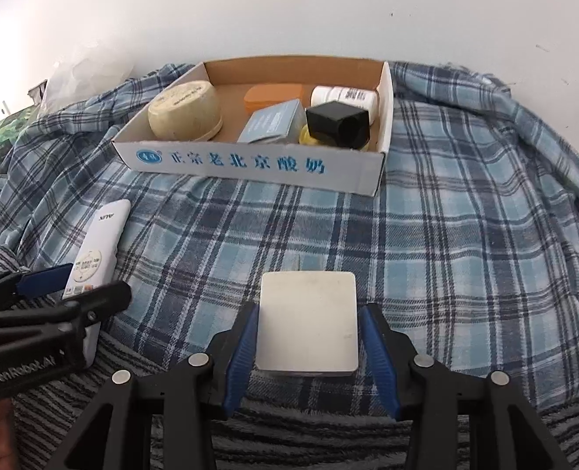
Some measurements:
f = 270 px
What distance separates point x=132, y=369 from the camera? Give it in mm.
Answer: 123
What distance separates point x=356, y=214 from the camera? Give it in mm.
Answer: 172
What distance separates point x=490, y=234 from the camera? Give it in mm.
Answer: 149
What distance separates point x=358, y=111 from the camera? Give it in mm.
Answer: 172
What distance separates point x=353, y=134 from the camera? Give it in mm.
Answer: 180
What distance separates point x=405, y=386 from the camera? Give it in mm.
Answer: 65
